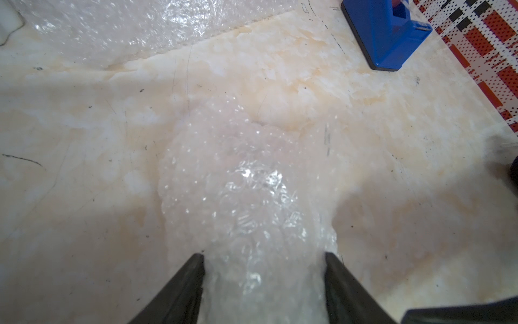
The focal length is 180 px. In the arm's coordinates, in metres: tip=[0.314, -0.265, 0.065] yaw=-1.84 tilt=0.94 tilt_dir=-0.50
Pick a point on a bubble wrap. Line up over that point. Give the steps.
Bubble wrap: at (101, 33)
Where the gripper would land: (240, 258)
Gap right in the image ≈ -0.118 m
Gap up in the image ≈ 0.139 m
Image right, in the arm's axes = (cos(yaw), sin(yaw)) = (cos(-1.84), sin(-1.84)) = (-0.266, -0.964)
Image up, in the arm's axes = (-sin(yaw), cos(yaw)) = (0.964, -0.266)
Move = gap right · image right + gap up · image up = -0.118 · (-0.266, -0.964) + 0.139 · (0.964, -0.266) = (0.165, 0.077) m
Target = tip + move = (0.314, -0.265) + (0.165, 0.077) = (0.479, -0.188) m
Length of the move = √(0.165² + 0.077²) = 0.182 m
Lined up already (within 0.02 m)? 0.182 ≥ 0.02, so no
